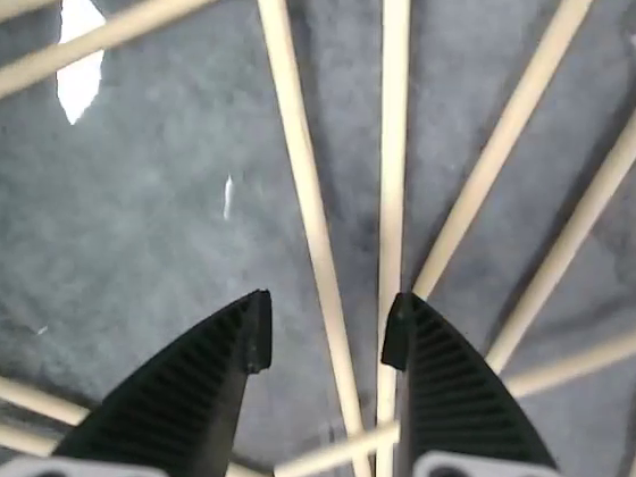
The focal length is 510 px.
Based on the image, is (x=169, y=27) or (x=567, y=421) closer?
(x=169, y=27)

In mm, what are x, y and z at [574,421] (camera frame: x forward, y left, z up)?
(168, -83, -59)

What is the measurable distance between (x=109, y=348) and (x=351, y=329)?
2.86 inches

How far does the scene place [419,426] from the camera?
8.5 centimetres

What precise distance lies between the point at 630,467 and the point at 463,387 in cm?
12.7

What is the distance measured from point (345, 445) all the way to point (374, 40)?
0.408 feet

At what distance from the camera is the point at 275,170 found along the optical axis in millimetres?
133

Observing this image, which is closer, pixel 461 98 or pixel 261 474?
pixel 461 98

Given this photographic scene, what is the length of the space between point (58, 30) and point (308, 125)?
0.063 metres

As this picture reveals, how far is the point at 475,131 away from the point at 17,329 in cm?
14.1

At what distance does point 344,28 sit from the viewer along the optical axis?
0.392ft

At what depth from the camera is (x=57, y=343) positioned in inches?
6.03

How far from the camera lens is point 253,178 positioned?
5.27 inches

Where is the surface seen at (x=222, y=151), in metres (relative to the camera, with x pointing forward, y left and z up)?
(0.131, 0.025, 0.022)

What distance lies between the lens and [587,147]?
0.433 feet

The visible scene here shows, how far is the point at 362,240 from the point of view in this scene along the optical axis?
0.464 ft

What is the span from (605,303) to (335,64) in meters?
0.104

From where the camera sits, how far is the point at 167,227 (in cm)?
13.9

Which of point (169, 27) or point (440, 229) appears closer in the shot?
point (169, 27)

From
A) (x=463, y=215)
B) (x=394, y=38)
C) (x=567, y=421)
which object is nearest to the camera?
(x=394, y=38)

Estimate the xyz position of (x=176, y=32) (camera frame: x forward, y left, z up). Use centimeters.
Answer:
(11.9, 3.3, 4.8)

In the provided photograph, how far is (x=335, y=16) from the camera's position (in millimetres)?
118

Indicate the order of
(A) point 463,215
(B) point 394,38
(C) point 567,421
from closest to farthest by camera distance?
(B) point 394,38
(A) point 463,215
(C) point 567,421
